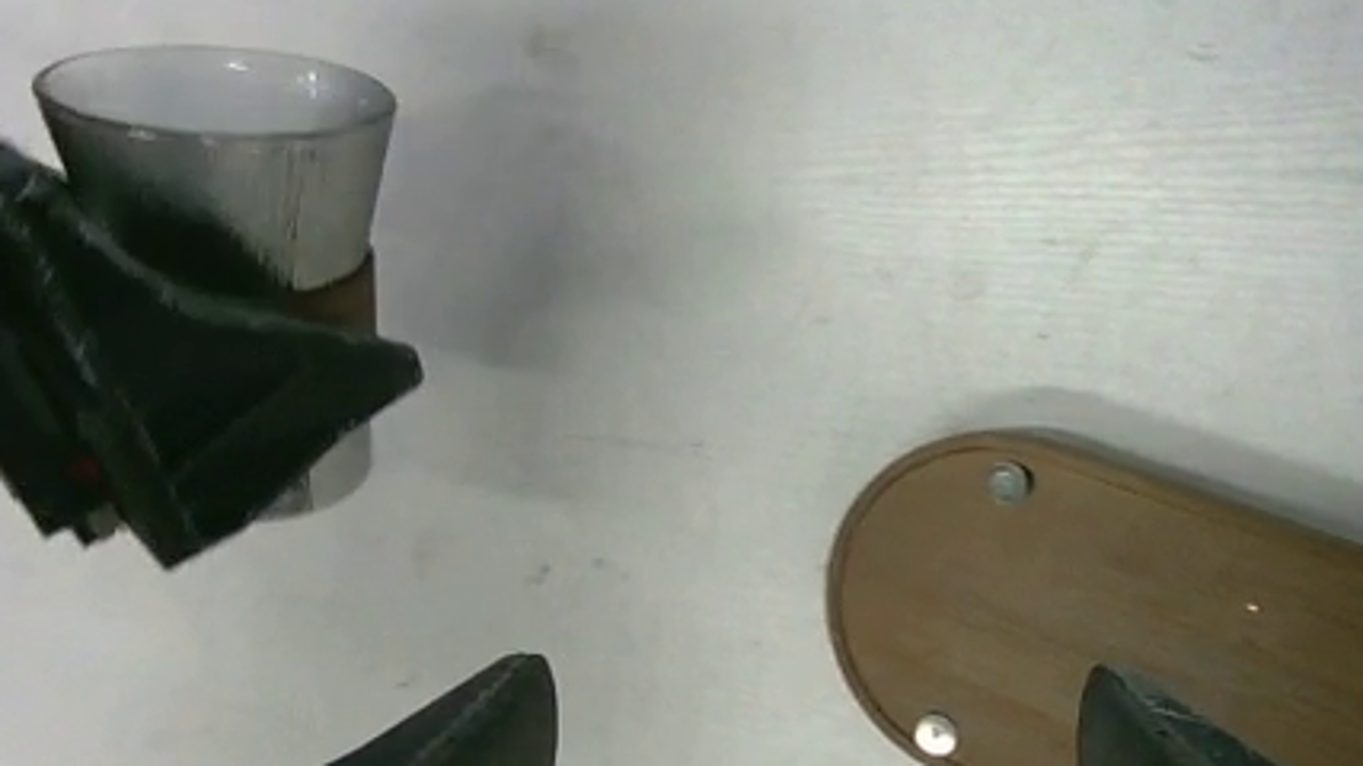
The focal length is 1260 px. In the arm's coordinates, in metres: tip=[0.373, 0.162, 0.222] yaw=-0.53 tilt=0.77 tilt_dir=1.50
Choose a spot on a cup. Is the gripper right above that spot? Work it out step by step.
Cup: pixel (250, 142)
Going straight down, the gripper lands at: (1126, 467)
Offset right in the picture ≈ -0.183 m
Offset up in the picture ≈ 0.079 m
Picture right, in the arm's axes = (cos(yaw), sin(yaw)) = (cos(-0.53), sin(-0.53)) = (0.863, -0.506)
Picture up, in the arm's axes = (-sin(yaw), cos(yaw)) = (0.506, 0.863)
Move = offset right × picture right + offset up × picture up = -0.183 × (0.863, -0.506) + 0.079 × (0.506, 0.863) = (-0.118, 0.161) m
Goal = tip + move = (0.373, 0.162) + (-0.118, 0.161) = (0.255, 0.323) m
Length of the move = √((-0.118)² + 0.161²) = 0.200 m
Lined up (within 0.02 m)? 0.200 ≥ 0.02, so no
